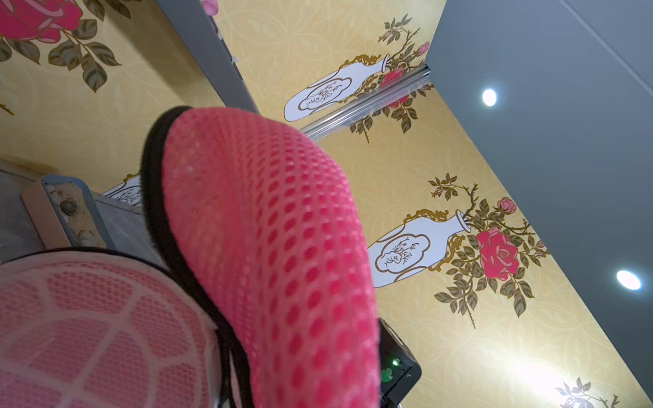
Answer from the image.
am i right that pixel (62, 150) is further from camera than pixel (62, 69)
Write 1 for yes and 0 for no. -> 1
How much distance lies between pixel (334, 95) and pixel (393, 205), point to point? -> 346 mm
Could you estimate how far pixel (168, 103) is from the camera? -> 534 mm
Please tell me the depth of pixel (393, 205) as seen from the camera. -> 817 mm
Seen from the camera, which is farther off, pixel (334, 95) or pixel (113, 16)? -> pixel (334, 95)
